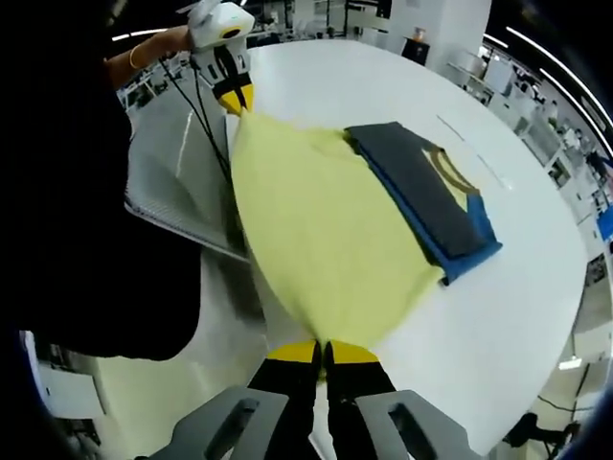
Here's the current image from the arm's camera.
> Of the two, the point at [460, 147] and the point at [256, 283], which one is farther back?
point at [460, 147]
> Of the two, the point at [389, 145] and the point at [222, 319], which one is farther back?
point at [389, 145]
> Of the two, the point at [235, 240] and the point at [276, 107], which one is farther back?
point at [276, 107]
